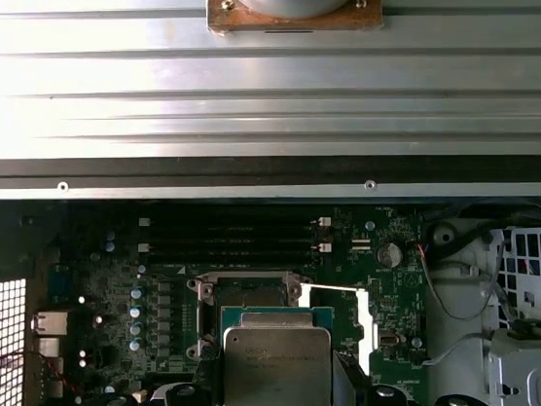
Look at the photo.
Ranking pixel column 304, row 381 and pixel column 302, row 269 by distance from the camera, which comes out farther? Pixel column 302, row 269.
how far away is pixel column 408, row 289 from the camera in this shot Around 31.7 cm.
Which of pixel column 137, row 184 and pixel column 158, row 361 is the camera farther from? Pixel column 158, row 361.
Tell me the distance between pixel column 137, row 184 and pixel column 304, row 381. Around 10.7 cm.
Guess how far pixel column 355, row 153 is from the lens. Around 34.8 cm.
